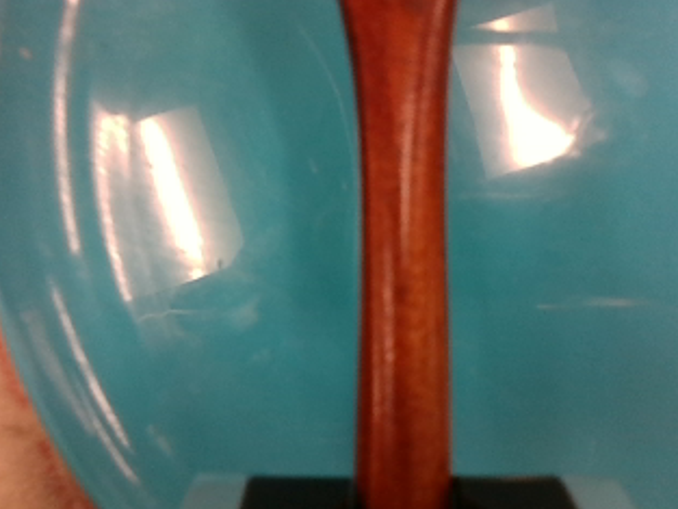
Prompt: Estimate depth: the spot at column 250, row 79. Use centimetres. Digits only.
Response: 9.8

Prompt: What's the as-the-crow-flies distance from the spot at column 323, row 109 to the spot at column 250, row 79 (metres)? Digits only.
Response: 0.012

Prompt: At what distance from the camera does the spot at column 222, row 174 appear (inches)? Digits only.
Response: 3.9

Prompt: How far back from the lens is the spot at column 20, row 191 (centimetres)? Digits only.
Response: 9.3

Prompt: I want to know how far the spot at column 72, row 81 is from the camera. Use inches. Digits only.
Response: 3.7

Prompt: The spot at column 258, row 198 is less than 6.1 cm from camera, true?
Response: no

